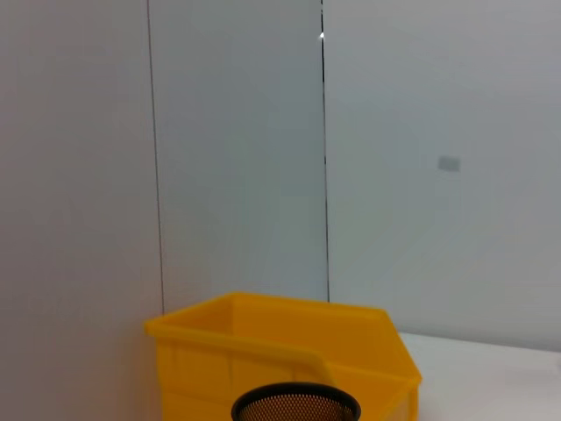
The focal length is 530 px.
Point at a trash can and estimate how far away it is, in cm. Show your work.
Pixel: (296, 406)
Edge pixels: (236, 401), (357, 401)
Span in pixels = 357 - 236 = 121 px
Real span ≈ 8.0 cm
Distance from the camera = focal length * real span / span in pixels = 530 * 8.0 / 121 = 35.0 cm
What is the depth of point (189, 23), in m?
0.574
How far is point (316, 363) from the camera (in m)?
0.400
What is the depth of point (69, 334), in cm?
45.0
